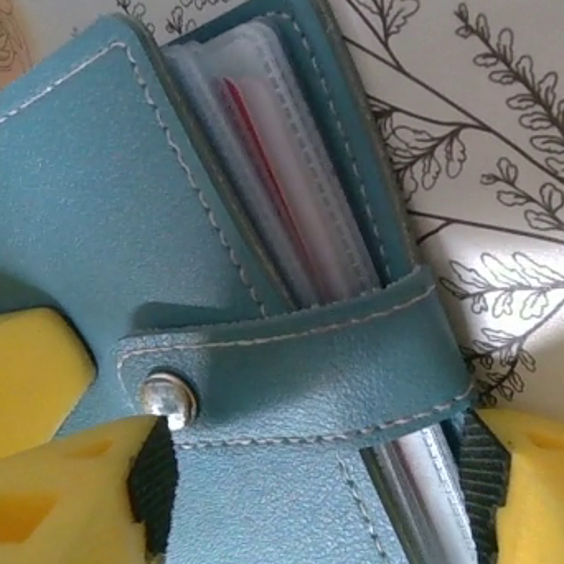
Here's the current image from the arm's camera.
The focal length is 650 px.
what move, relative to the hand itself, reaches the thin red credit card near x=271, y=188
Answer in mm. Positive means right and up and forward.
-6, +36, +8

distance gripper fingertips→the teal snap strap near x=307, y=363? Answer in mm.
15

